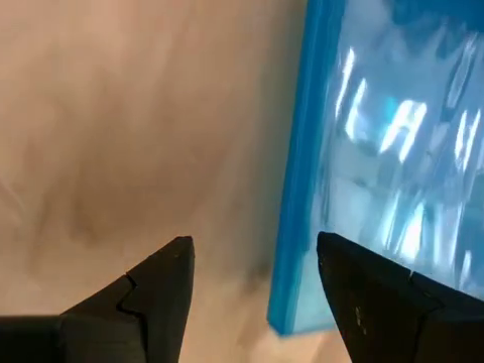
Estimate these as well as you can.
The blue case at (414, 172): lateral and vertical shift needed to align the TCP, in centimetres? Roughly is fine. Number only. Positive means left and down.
(-8, -1)
